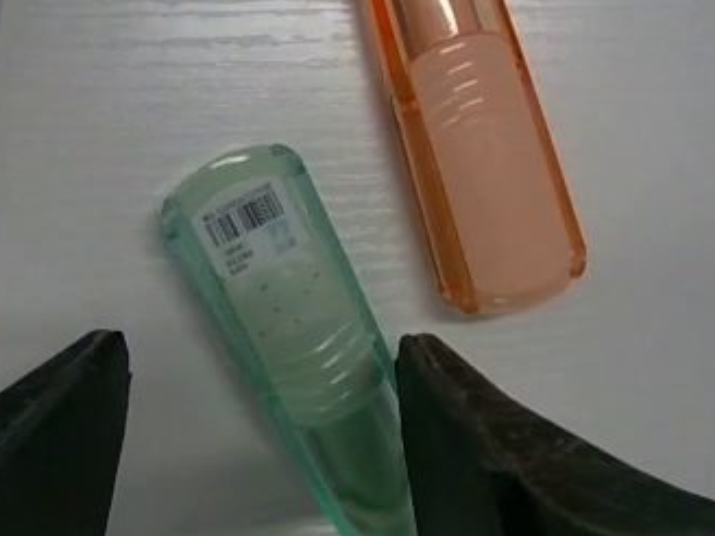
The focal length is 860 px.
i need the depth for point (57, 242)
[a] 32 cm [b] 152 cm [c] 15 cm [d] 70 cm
[c] 15 cm
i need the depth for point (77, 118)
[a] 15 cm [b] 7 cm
[a] 15 cm
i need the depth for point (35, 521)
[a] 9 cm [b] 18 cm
[a] 9 cm
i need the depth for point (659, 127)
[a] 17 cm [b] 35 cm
[a] 17 cm
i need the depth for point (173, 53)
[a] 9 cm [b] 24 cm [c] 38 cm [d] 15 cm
[d] 15 cm
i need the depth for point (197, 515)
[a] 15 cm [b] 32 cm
[a] 15 cm
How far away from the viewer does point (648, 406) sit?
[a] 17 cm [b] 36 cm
[a] 17 cm
